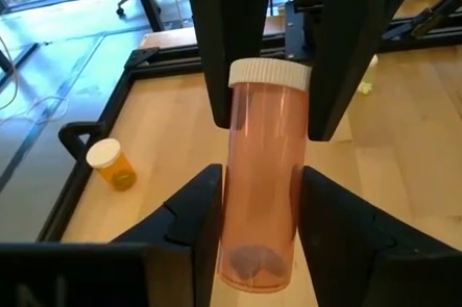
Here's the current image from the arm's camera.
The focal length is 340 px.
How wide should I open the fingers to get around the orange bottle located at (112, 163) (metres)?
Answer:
0.040 m.
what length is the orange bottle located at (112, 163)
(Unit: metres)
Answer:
0.075 m.
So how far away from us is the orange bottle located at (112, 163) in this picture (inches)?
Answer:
17.1 in.
